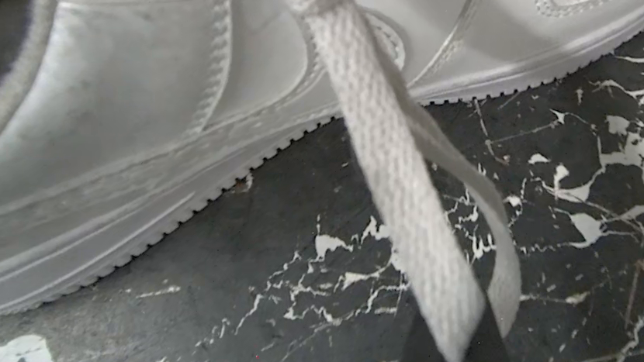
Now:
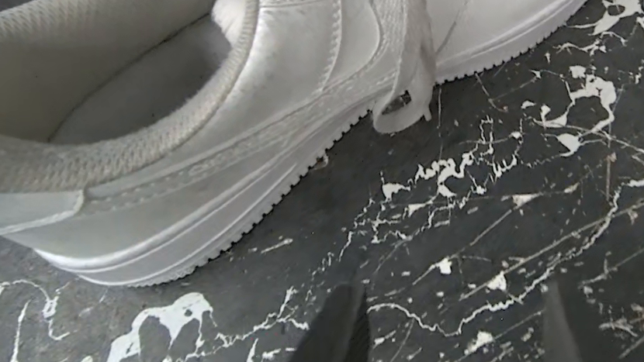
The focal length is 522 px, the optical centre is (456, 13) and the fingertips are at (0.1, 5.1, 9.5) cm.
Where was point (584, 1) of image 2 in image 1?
out of view
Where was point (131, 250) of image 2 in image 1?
out of view
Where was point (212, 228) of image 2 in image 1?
[54, 270]
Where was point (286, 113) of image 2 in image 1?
[132, 162]
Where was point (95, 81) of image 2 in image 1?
out of view
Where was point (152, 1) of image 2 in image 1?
out of view
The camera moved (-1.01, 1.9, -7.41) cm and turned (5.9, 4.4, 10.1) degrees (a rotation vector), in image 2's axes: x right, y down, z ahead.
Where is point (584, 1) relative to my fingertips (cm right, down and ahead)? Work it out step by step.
Match in image 1: out of view, so can't triangulate
Estimated depth ≈ 26.8 cm
Right of the camera = (x - centre x) * depth / focal length = (584 - 456) * 26.8 / 522 = 6.6 cm
Down from the camera = (y - centre y) * depth / focal length = (1 - 13) * 26.8 / 522 = -0.6 cm
From the fingertips = (right, down, depth) - fingertips = (6.6, -0.6, 26.8) - (0.1, 5.1, 9.5) = (6.5, -5.7, 17.3) cm
Between the fingers? no
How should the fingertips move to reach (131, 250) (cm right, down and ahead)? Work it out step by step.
Match in image 1: out of view, so can't triangulate
Estimated depth ≈ 17.2 cm
Right of the camera ≈ -10.7 cm
Down from the camera ≈ 7.3 cm
From the fingertips = (right, down, depth) - fingertips = (-10.7, 7.3, 17.2) - (0.1, 5.1, 9.5) = (-10.8, 2.2, 7.7) cm
Between the fingers? no
